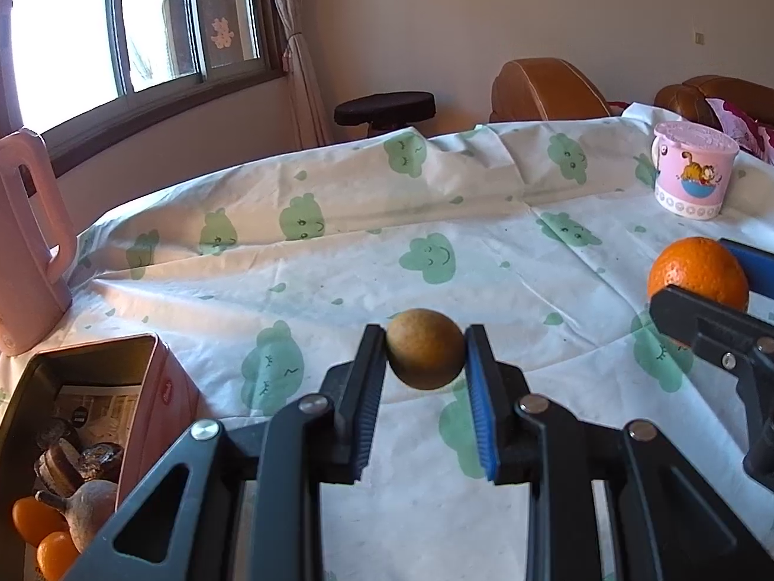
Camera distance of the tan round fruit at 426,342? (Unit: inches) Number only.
4.1
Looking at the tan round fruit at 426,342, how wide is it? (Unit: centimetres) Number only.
2.3
